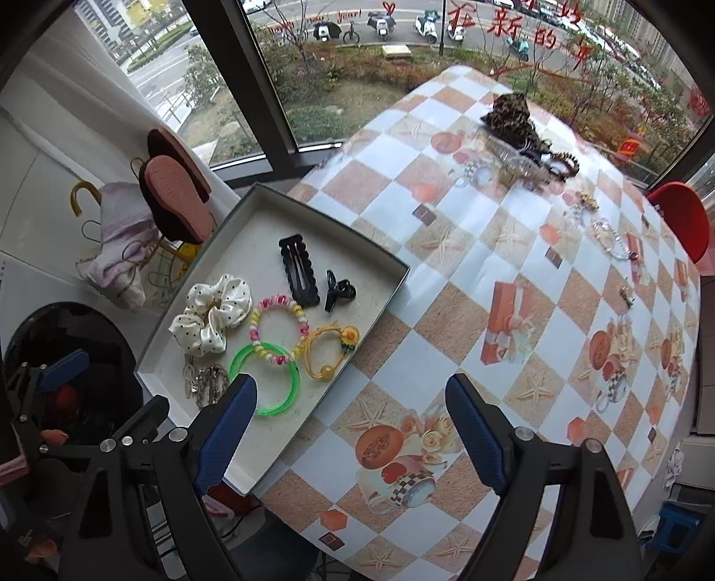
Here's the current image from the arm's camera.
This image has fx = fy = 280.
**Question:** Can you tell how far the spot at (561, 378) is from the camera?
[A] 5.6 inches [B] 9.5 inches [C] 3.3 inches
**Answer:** [B] 9.5 inches

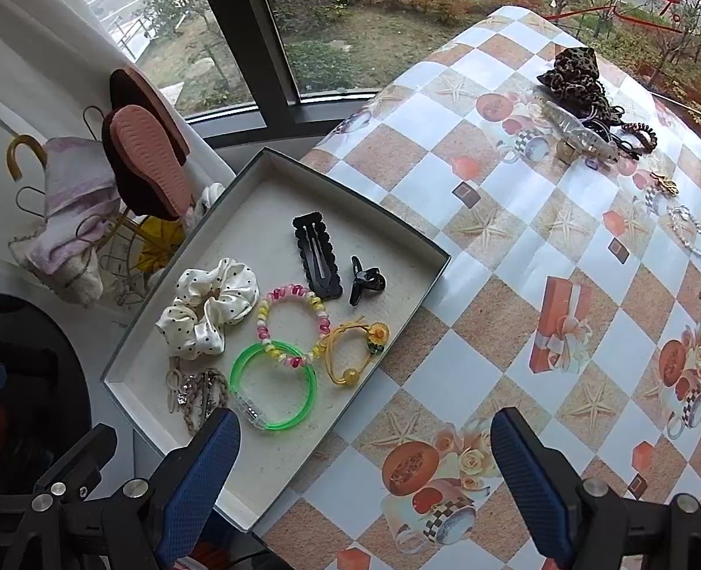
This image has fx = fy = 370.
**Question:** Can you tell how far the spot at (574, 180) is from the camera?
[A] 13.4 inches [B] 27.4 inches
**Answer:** [A] 13.4 inches

